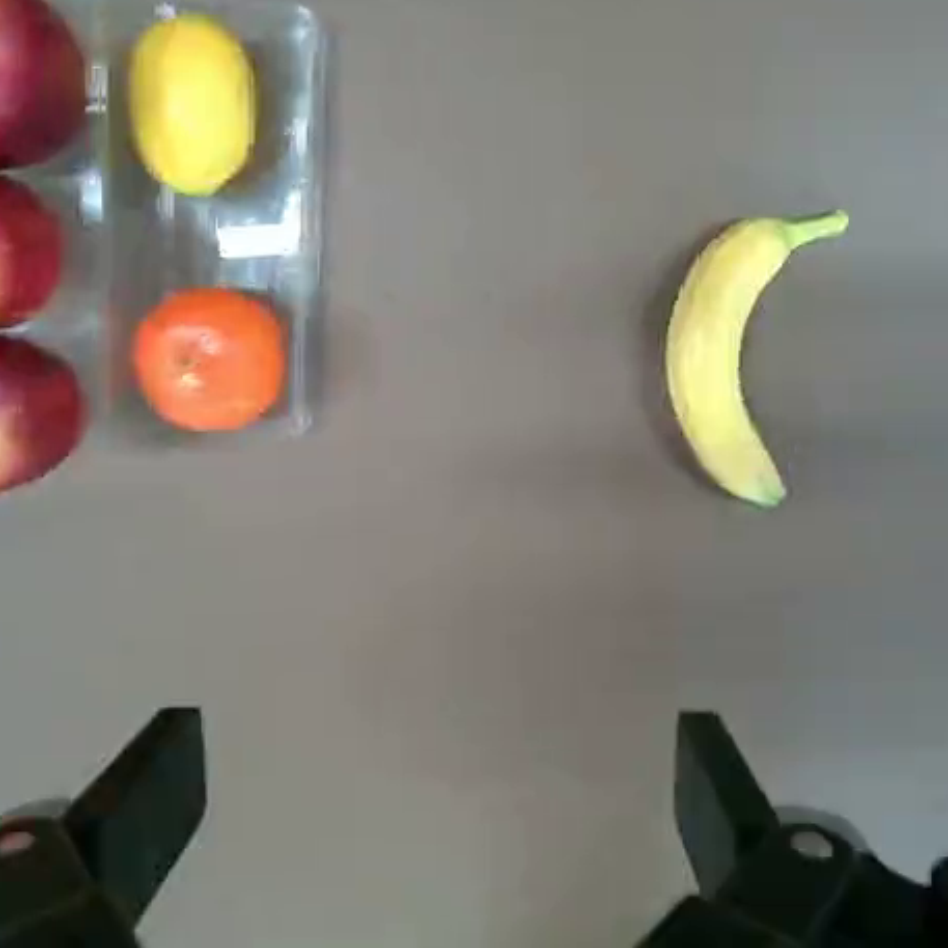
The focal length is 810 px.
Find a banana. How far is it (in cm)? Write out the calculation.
Pixel: (722, 357)
Opposite edges: (710, 477), (770, 219)
Size in pixels = √((770 − 710)² + (477 − 219)²) = 265 px
Real size ≈ 14.8 cm
Distance = focal length × real size / size in pixels = 810 × 14.8 / 265 = 45.2 cm
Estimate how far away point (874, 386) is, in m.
0.480
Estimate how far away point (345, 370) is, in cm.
47.8
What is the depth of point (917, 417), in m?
0.484
